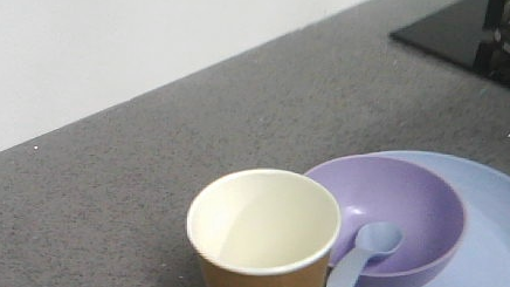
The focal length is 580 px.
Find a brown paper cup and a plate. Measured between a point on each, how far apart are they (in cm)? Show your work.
Brown paper cup: pixel (263, 226), depth ≈ 38.0 cm
Plate: pixel (508, 286), depth ≈ 43.4 cm
Difference in the image plane ≈ 18.9 cm
Depth difference = 43.4 - 38.0 = 5.4 cm
Distance = √(difference in the image plane² + depth difference²) = √(18.9² + 5.4²) = 19.7 cm
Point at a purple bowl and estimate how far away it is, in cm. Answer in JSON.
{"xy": [376, 189], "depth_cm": 48.6}
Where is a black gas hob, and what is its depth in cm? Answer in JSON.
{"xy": [482, 34], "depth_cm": 74.5}
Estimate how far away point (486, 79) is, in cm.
67.3
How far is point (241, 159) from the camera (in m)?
0.583
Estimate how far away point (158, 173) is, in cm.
57.4
